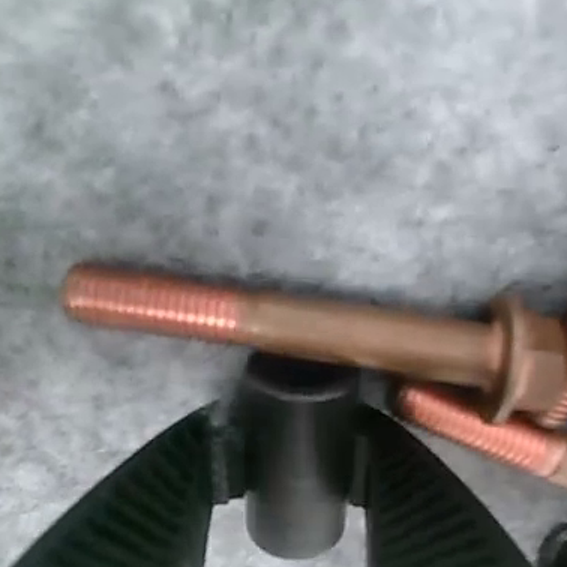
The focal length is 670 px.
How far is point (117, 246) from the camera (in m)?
0.106
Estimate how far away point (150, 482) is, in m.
0.100
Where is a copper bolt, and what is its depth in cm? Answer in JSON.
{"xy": [512, 356], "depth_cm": 10.8}
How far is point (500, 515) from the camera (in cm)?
13.2
